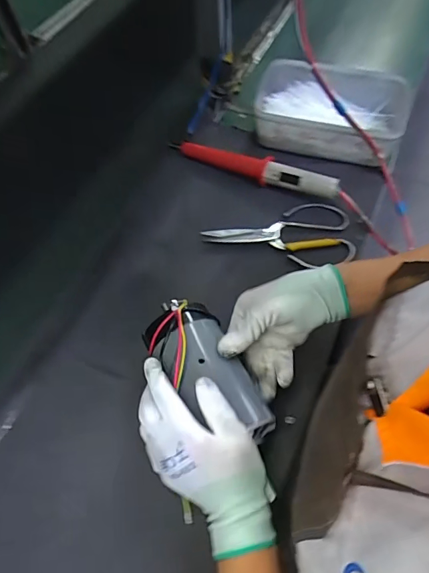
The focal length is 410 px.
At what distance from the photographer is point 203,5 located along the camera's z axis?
80.9 centimetres

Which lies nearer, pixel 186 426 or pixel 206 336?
pixel 186 426

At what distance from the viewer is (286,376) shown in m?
0.422

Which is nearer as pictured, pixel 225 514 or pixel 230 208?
pixel 225 514

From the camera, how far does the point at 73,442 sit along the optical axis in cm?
44.8

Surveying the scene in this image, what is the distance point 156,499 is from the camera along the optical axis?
1.369 ft

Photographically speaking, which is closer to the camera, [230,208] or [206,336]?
[206,336]

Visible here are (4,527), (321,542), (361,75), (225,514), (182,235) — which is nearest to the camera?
(321,542)

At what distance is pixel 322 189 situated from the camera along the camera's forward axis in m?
0.593

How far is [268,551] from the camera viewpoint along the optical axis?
1.120ft

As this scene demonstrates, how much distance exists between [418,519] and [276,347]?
268mm

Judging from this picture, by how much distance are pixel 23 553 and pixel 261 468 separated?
0.804 ft

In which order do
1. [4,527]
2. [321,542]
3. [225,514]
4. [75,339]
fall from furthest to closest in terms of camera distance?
[75,339] → [4,527] → [225,514] → [321,542]

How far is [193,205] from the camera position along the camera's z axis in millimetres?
605

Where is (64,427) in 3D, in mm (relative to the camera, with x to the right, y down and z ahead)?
(-166, 156, 458)

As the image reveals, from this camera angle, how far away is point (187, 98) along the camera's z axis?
0.803 m

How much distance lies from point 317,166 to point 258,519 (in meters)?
0.519

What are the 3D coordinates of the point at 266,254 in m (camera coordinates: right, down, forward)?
(0.072, -0.044, 0.567)

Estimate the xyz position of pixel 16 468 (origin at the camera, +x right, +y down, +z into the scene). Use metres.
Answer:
(-0.208, 0.192, 0.437)

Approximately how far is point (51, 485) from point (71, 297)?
23.4 cm

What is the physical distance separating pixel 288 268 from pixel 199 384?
24.7 cm

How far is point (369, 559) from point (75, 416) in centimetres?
35.4

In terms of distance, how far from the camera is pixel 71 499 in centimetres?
41.8
